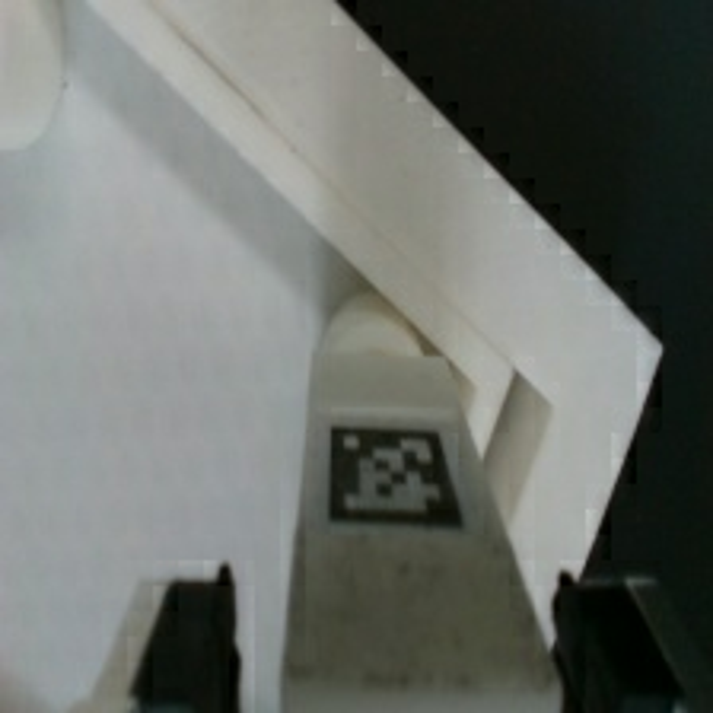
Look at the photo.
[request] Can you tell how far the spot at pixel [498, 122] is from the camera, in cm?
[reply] about 14.4 cm
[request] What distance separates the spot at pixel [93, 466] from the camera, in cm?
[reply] about 15.7 cm
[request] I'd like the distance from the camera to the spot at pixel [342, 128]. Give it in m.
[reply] about 0.117 m
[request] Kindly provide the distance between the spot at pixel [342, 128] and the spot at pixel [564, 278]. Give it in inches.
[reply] about 2.2 in
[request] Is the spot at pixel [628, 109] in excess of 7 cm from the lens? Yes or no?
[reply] yes
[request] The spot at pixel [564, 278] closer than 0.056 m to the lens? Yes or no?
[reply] no
